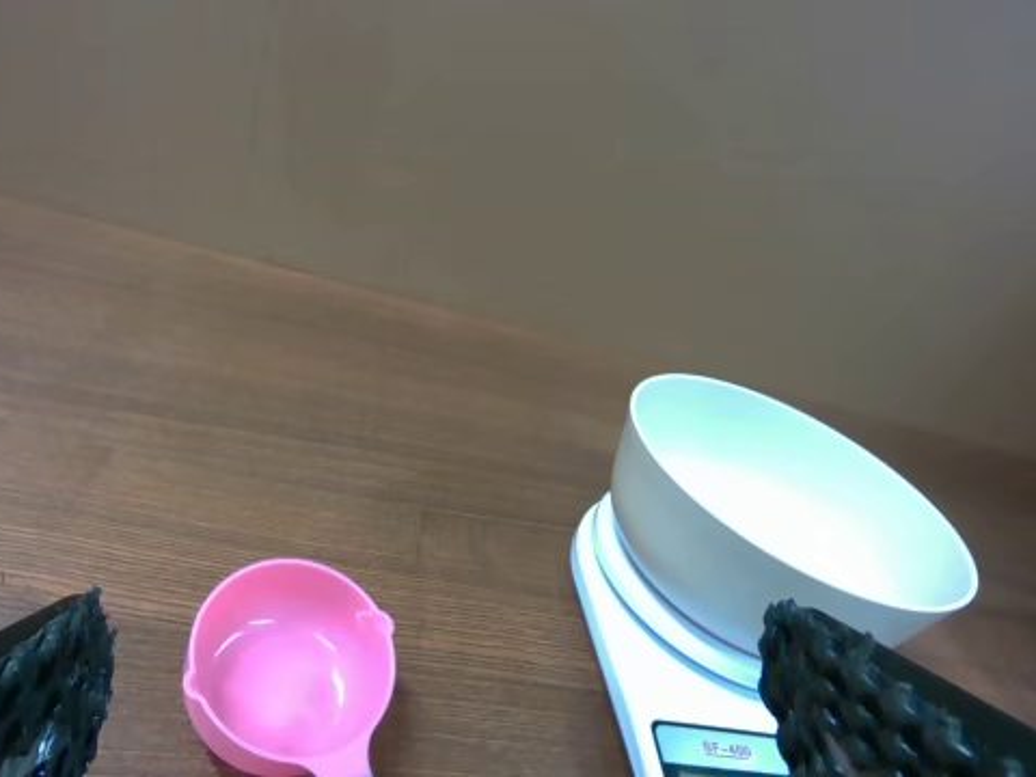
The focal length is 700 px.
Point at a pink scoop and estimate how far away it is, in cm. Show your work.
Position in the image: (290, 646)
Edge pixels: (186, 668), (393, 668)
Size in pixels = 393 - 186 = 207 px
Real size ≈ 7.2 cm
Distance = focal length × real size / size in pixels = 700 × 7.2 / 207 = 24.3 cm
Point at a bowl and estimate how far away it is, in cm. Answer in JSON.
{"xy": [769, 516], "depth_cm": 39.7}
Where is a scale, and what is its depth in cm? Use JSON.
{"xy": [698, 726], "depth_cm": 28.7}
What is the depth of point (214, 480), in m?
0.355
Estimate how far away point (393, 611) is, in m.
0.319
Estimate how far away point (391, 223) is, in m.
0.588
